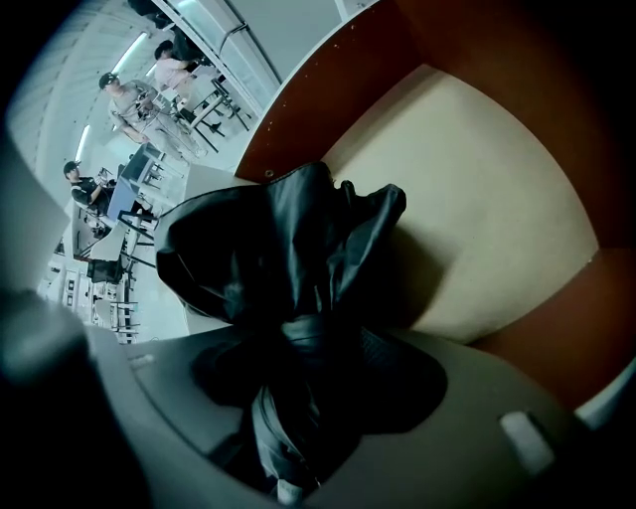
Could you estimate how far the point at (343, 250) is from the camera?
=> 83 mm.
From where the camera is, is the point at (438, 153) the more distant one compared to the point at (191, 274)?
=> Yes.
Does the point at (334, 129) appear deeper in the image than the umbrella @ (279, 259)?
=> Yes.
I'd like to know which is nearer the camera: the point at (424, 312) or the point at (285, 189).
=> The point at (285, 189).
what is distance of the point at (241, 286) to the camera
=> 79 mm.
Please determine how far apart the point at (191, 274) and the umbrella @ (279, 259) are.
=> 57 mm.
